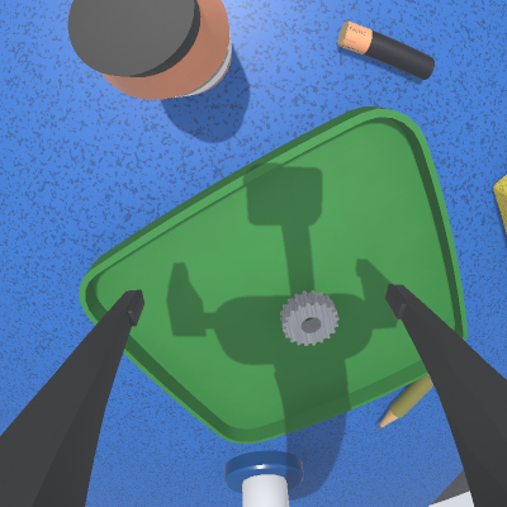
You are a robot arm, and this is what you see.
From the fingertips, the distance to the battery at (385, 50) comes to 5 inches.
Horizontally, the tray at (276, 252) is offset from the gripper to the right.
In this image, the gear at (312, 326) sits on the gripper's right.
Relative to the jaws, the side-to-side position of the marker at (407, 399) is 5 inches to the right.
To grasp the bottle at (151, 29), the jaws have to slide left.
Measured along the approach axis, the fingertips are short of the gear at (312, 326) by 2 inches.
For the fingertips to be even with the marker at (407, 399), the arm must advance 2 inches.
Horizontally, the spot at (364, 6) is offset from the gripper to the right.
